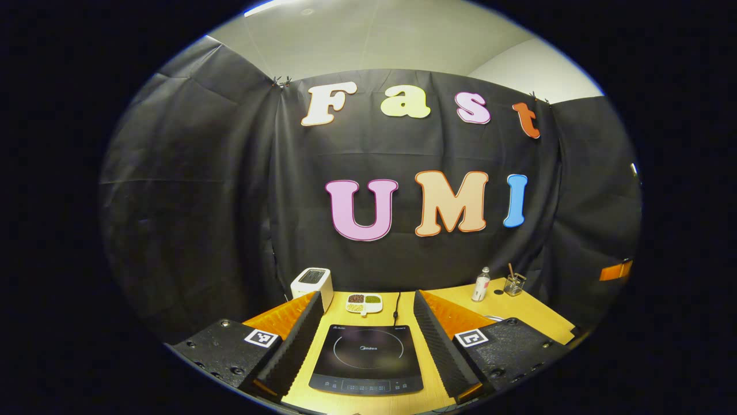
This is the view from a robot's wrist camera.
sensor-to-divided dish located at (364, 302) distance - 686 millimetres
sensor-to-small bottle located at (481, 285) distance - 606 millimetres
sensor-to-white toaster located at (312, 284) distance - 600 millimetres
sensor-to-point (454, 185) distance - 715 millimetres
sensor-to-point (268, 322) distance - 83 millimetres
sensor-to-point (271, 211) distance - 780 millimetres
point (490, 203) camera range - 718 millimetres
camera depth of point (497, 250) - 738 millimetres
